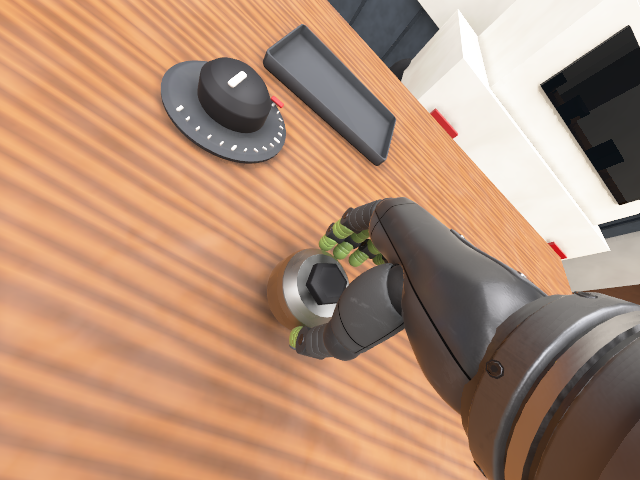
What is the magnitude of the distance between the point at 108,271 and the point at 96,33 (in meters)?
0.217

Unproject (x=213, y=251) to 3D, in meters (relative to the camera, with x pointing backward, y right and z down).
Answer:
(-0.195, -0.090, 0.010)

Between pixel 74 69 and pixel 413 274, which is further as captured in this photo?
pixel 74 69

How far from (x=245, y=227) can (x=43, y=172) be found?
0.134 meters

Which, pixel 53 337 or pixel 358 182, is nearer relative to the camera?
pixel 53 337

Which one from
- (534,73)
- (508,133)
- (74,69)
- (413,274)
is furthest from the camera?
(508,133)

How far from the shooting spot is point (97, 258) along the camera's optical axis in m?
0.154

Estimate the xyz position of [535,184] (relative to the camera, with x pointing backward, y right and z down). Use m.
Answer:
(-1.564, 1.451, -0.374)

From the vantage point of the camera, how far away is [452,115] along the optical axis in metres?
1.397

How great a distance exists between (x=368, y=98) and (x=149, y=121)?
361 millimetres

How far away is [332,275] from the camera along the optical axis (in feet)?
0.591

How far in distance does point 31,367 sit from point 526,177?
84.41 inches

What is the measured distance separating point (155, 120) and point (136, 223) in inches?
3.97

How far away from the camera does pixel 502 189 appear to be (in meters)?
1.661

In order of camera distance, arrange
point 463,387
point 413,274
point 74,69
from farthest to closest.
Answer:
1. point 74,69
2. point 413,274
3. point 463,387

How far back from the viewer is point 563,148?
1415mm

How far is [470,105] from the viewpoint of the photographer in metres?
1.331

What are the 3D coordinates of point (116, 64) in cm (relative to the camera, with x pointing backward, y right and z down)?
(-20.5, -18.0, -15.5)

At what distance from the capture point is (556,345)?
0.049 metres

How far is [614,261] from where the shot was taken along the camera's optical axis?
10.418 feet

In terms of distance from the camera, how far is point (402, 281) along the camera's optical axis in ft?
0.303

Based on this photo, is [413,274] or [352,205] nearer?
[413,274]

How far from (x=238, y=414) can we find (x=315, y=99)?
0.359m
